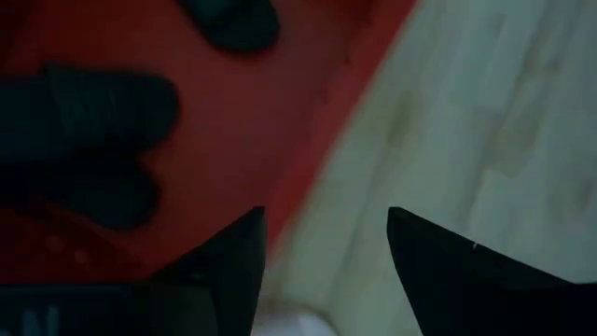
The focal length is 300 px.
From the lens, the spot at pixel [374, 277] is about 391 millimeters away.
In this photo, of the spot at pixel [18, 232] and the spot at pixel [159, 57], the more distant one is the spot at pixel [159, 57].
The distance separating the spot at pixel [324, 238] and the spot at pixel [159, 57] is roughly 320 millimeters.
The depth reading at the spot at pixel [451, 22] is 413 millimeters.
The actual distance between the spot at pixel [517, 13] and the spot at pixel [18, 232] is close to 660 millimeters.
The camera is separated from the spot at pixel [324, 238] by 394 millimeters.
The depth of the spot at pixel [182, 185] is 387 millimeters.
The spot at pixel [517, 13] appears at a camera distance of 414 millimeters.
